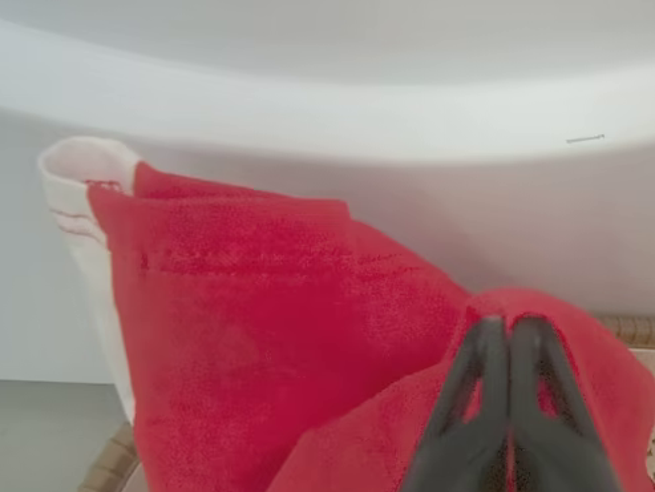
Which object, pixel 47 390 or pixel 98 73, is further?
pixel 47 390

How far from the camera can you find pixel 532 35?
0.472ft

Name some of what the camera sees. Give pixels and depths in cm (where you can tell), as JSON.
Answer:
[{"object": "clothes", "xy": [258, 349]}, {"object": "white washing machine", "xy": [509, 29], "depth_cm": 14.4}]

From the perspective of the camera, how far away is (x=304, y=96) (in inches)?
6.81

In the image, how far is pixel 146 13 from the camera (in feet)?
0.526

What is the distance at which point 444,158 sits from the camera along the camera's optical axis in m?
0.170

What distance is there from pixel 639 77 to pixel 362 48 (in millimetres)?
68

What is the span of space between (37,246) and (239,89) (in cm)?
10.8

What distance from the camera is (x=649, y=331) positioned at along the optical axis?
0.752 ft

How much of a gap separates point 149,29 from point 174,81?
0.015 metres

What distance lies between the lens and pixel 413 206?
0.187 meters

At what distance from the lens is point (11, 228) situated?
0.235 metres

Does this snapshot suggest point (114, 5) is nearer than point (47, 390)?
Yes

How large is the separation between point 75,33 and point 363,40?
6.6 cm

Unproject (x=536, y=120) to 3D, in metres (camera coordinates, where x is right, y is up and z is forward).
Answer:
(0.052, 0.032, 0.158)

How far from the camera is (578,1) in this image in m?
0.134

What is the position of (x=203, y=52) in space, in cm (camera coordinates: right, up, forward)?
(-2.9, 4.6, 16.8)
